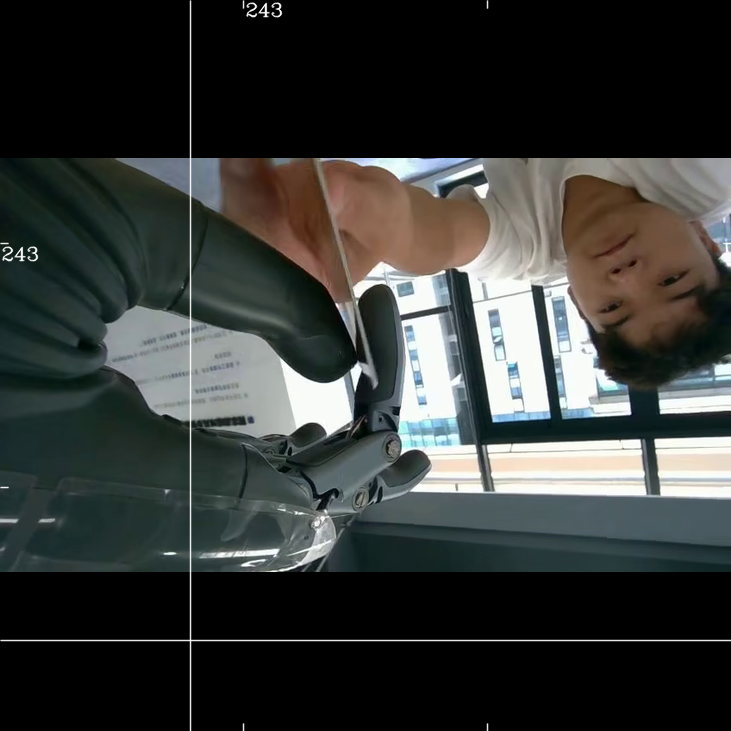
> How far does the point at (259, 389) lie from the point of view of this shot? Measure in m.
3.36 meters.
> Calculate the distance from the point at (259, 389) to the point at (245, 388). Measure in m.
0.17 meters.
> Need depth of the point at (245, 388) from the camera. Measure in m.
3.43 meters.
